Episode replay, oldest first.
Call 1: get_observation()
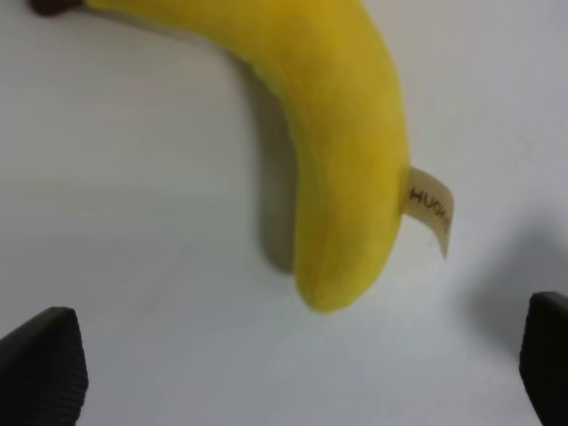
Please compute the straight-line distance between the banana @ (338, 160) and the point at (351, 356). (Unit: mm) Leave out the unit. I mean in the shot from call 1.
122

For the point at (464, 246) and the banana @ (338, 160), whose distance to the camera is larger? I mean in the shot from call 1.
point at (464, 246)

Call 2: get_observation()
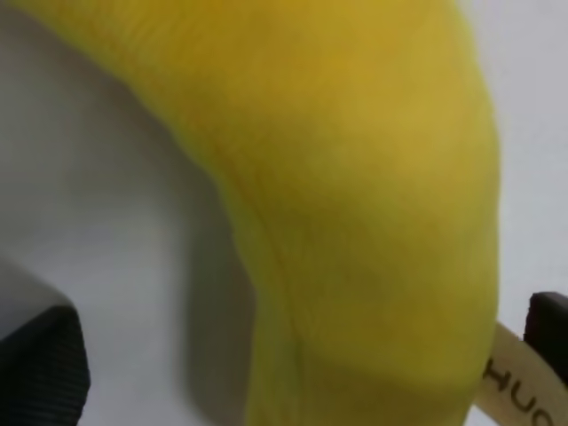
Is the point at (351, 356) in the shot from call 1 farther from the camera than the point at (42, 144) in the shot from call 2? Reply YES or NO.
YES.

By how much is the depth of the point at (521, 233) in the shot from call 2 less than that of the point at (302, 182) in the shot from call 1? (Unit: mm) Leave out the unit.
76

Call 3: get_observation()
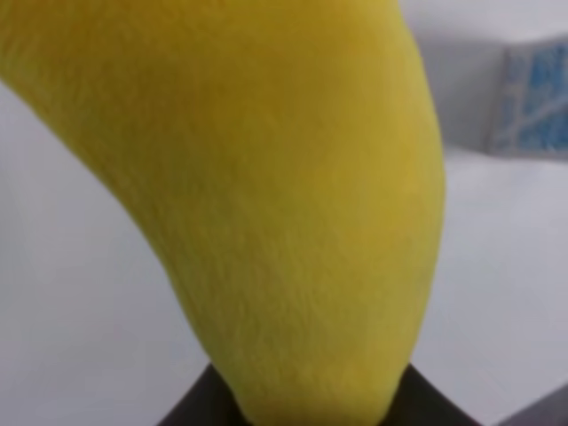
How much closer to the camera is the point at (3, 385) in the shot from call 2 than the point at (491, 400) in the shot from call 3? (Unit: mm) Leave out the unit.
252

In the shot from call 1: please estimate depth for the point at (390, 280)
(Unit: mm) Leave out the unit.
266

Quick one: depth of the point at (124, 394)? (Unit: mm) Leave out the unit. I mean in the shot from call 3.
284

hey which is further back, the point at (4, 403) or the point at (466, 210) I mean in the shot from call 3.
point at (466, 210)

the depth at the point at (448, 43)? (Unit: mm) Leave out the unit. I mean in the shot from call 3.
296

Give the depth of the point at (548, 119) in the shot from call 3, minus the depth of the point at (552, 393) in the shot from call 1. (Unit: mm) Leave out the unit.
156

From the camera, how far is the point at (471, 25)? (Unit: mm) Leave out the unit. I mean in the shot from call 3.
298

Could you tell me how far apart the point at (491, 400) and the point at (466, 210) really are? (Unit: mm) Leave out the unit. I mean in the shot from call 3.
124

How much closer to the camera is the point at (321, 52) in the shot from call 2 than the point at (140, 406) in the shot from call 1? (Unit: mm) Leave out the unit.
154

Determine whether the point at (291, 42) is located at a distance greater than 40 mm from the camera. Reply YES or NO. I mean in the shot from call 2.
YES.

